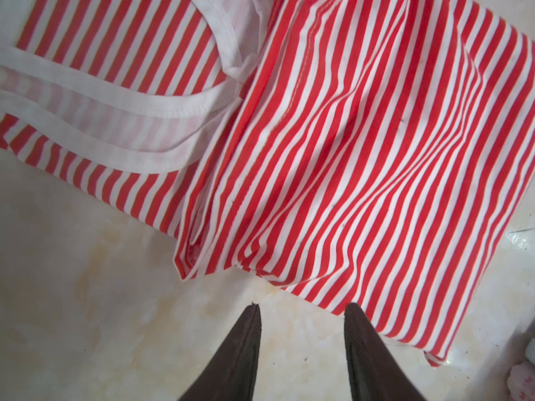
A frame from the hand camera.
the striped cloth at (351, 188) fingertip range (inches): 3.0
